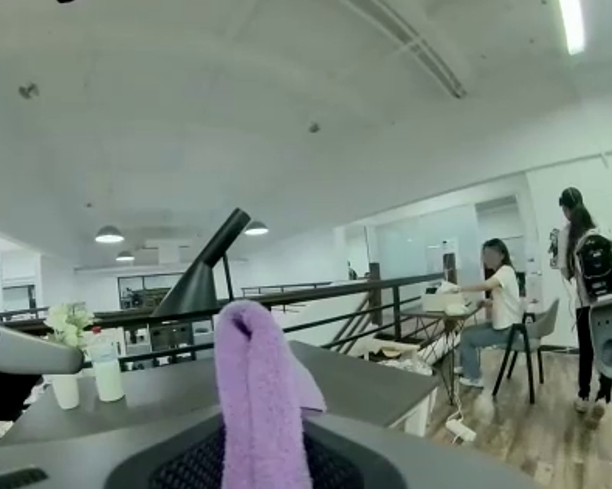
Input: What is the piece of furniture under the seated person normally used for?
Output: Sitting on
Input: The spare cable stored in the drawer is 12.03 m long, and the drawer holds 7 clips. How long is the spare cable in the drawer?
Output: The spare cable is 12.03 m long.
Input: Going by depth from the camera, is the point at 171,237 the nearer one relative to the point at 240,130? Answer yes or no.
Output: No
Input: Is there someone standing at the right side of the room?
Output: Yes, a person is standing at the right side of the room.
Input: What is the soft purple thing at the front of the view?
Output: It is a fuzzy purple cloth.
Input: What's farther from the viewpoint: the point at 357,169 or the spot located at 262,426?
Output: point at 357,169
